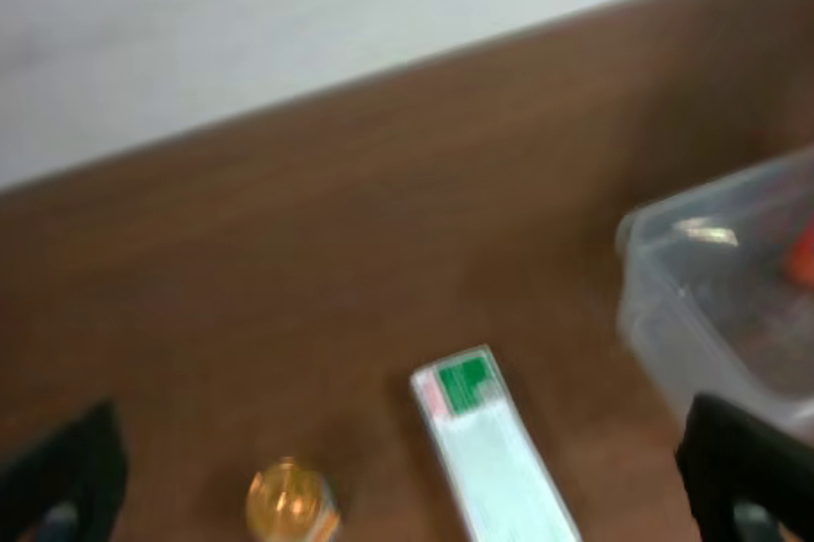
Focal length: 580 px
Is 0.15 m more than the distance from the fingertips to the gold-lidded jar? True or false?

false

